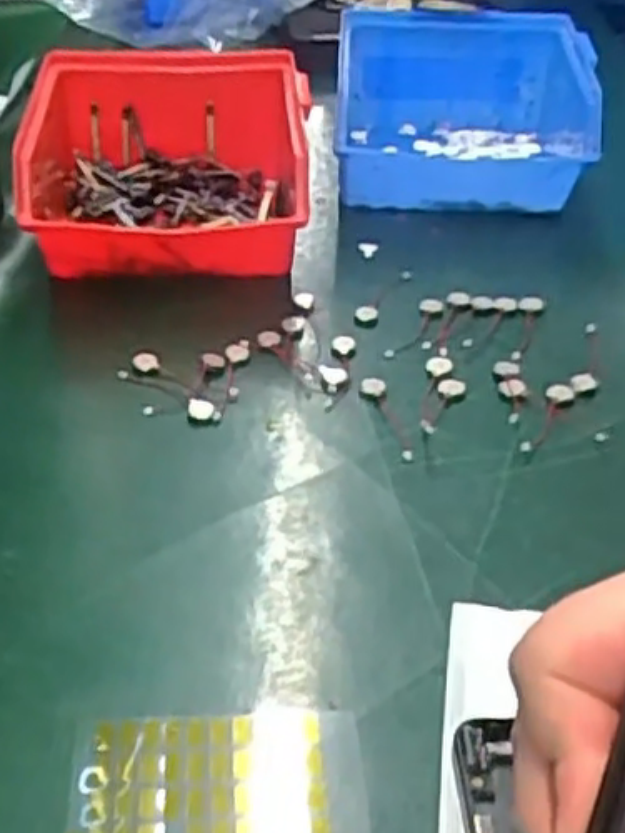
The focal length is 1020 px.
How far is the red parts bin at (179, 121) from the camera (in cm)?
47.1
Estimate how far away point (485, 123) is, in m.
0.491
